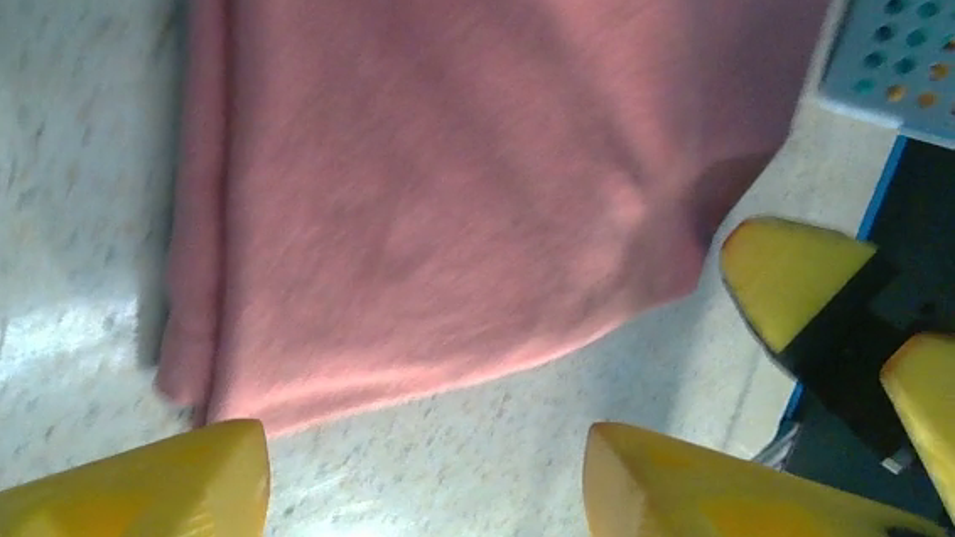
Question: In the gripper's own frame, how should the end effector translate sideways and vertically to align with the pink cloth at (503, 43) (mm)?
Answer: right by 20 mm and up by 34 mm

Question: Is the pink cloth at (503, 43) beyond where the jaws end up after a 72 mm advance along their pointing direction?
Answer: yes

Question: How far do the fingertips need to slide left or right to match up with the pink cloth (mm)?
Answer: right by 20 mm

